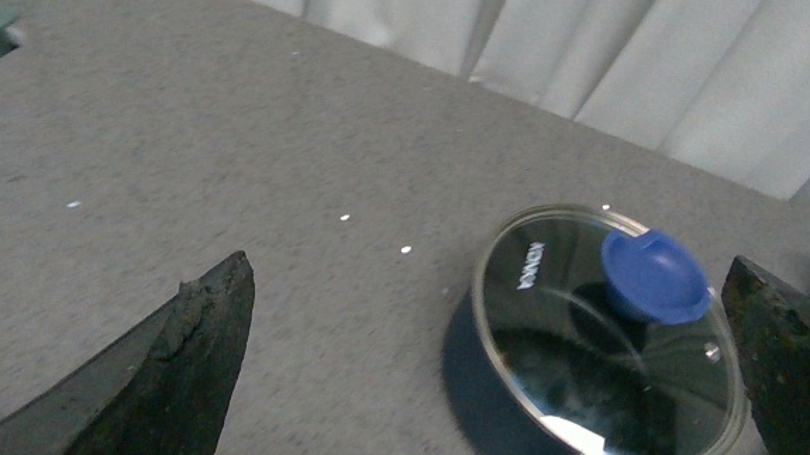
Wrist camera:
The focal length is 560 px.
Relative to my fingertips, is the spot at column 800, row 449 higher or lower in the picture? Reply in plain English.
In the picture, the spot at column 800, row 449 appears lower than the fingertips.
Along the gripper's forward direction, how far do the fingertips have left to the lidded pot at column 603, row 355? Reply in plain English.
The approach-axis offset between the TCP and the lidded pot is 138 mm.
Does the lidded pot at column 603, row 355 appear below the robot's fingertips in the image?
Yes.
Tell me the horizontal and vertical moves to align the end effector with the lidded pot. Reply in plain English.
Aligning the claw with the lidded pot in the gripper's own frame takes 85 mm to the right and 175 mm down.
